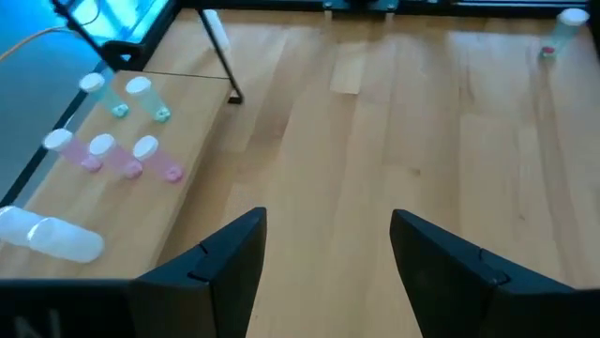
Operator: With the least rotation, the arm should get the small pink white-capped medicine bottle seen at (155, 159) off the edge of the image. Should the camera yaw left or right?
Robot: right
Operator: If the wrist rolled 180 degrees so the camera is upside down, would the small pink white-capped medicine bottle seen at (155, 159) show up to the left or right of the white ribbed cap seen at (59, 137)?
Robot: left
